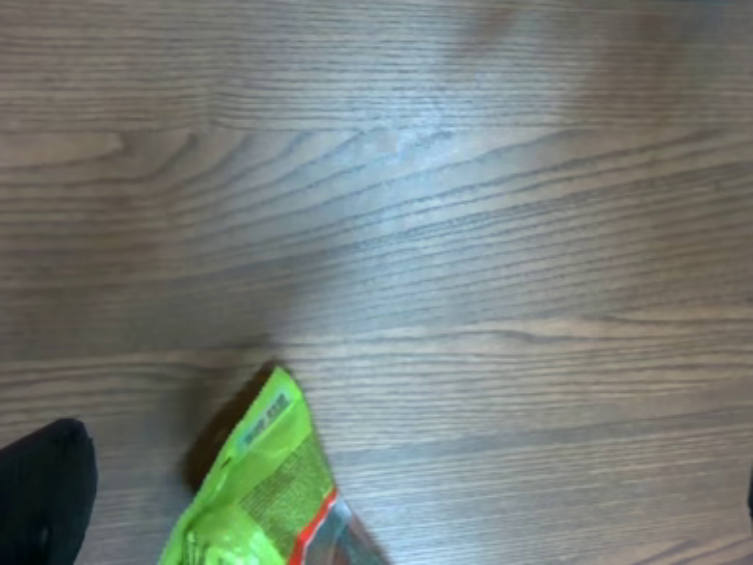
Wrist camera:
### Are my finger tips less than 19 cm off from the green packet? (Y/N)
N.

